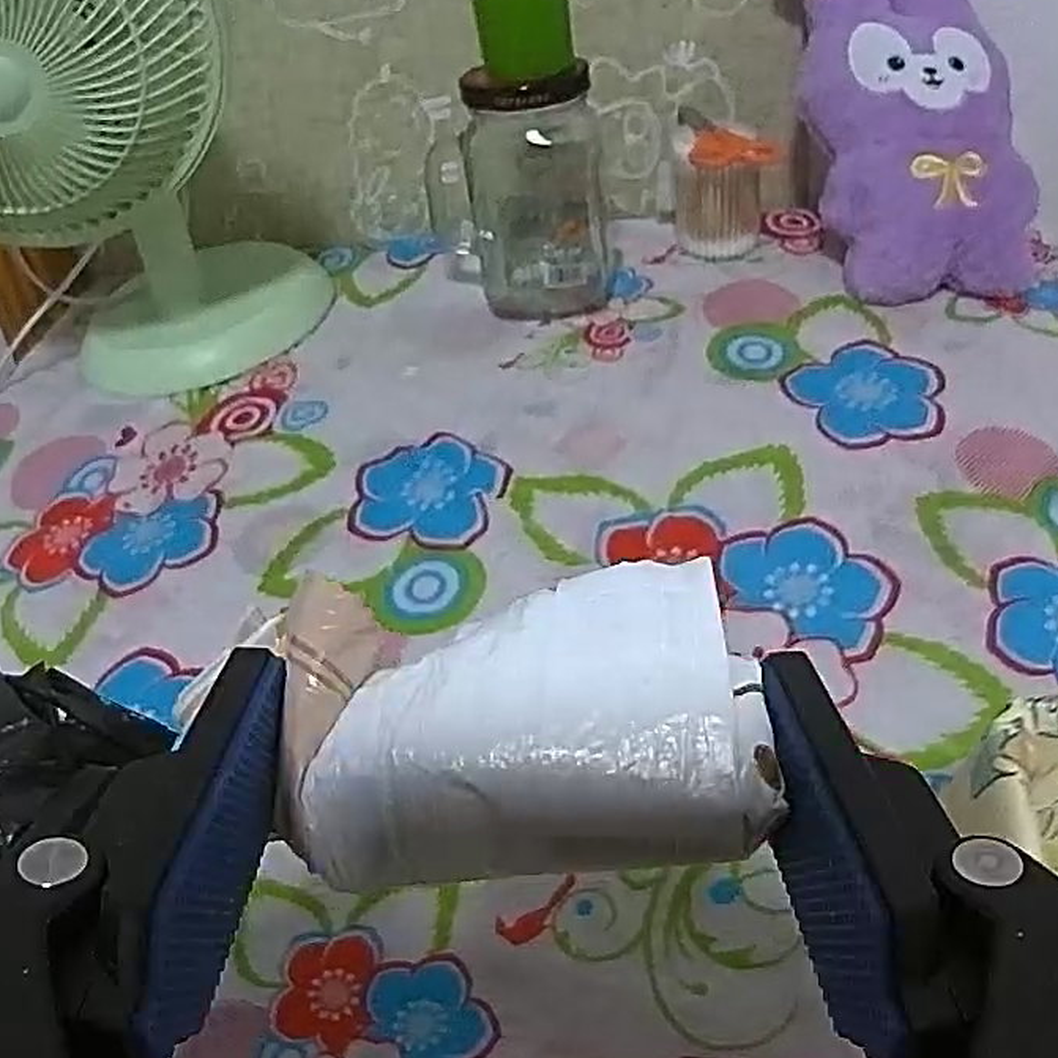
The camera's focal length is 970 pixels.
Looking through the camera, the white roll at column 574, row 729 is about 0.102 m away.
